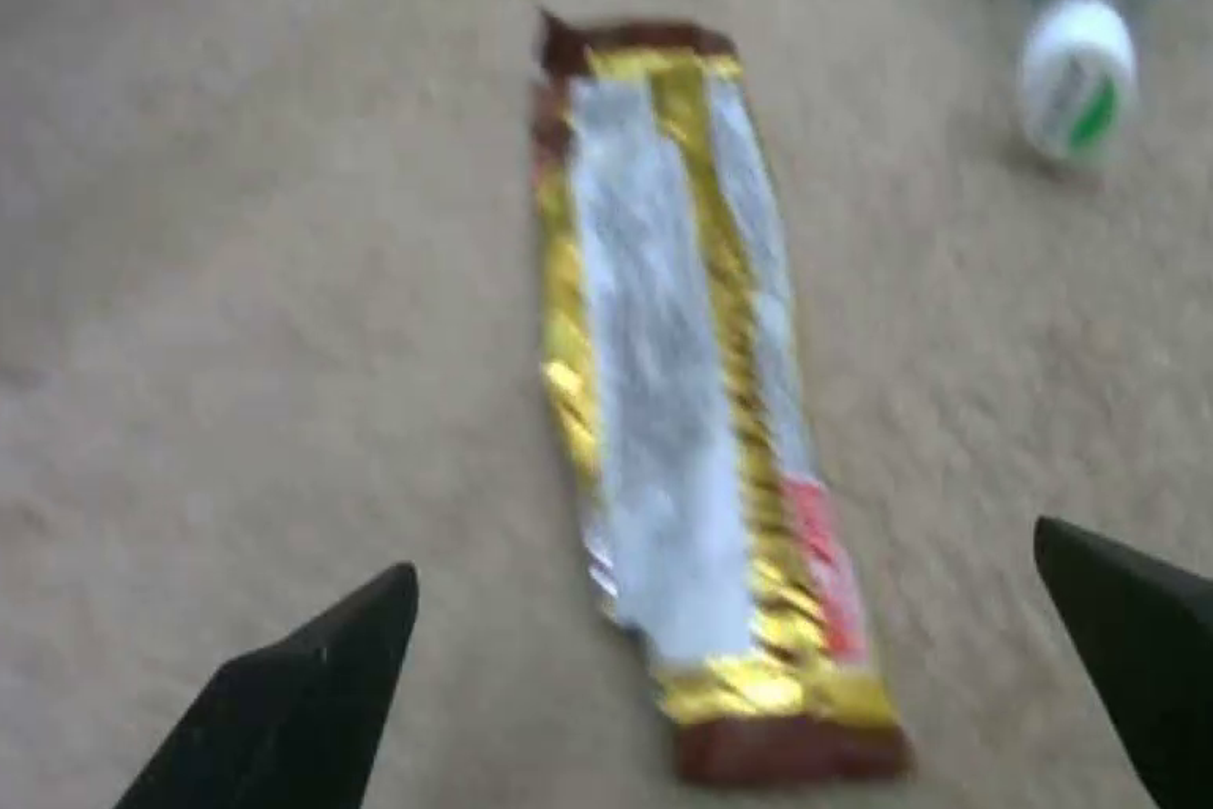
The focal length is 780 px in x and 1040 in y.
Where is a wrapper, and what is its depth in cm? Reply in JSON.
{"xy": [697, 425], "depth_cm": 17.5}
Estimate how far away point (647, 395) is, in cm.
18.0
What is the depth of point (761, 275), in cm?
20.5
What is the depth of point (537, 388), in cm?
19.1
